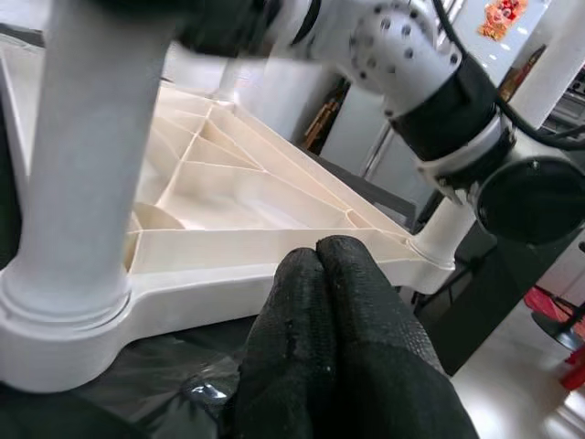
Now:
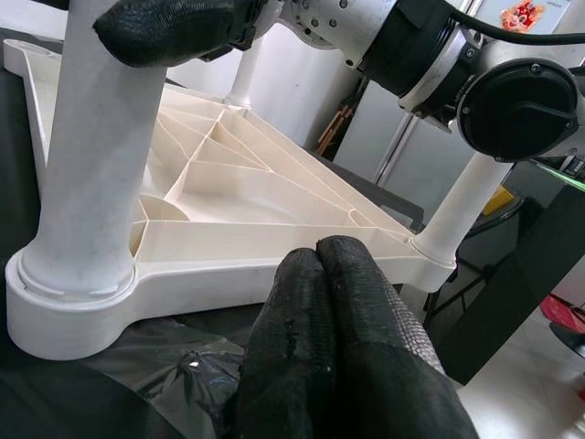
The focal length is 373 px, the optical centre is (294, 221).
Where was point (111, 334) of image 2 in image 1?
[105, 358]
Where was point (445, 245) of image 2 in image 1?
[444, 246]
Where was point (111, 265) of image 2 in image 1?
[105, 286]
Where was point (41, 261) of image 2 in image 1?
[27, 285]
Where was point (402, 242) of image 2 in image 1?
[400, 243]
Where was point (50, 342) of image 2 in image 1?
[39, 372]
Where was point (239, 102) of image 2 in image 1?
[227, 97]
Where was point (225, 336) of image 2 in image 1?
[227, 353]
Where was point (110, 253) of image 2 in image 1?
[104, 274]
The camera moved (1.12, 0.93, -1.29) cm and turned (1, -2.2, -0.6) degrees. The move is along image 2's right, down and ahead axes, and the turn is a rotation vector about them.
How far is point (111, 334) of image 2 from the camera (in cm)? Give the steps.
Same point in image 1: (105, 358)
Lens distortion: small
Without the rotation = (105, 358) rotated by (-1, 2.2, 0.6) degrees = (120, 361)
Parallax in y = 361 - 334 = 27 px
Pixels from centre = 361 - 221 = 140 px
Depth = (focal length * move down - pixels from centre * move ahead) / parallax = (373 * 0.93 - 140 * (-1.29)) / 27 = (346.89 - (-180.6)) / 27 = 527.49 / 27 = 19.5 cm
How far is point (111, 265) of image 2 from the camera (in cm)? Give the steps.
Same point in image 1: (105, 286)
Lens distortion: small
Without the rotation = (105, 286) rotated by (-1, 2.2, 0.6) degrees = (121, 290)
Parallax in y = 290 - 265 = 25 px
Pixels from centre = 290 - 221 = 69 px
Depth = (focal length * move down - pixels from centre * move ahead) / parallax = (373 * 0.93 - 69 * (-1.29)) / 25 = (346.89 - (-89.01)) / 25 = 435.9 / 25 = 17.4 cm
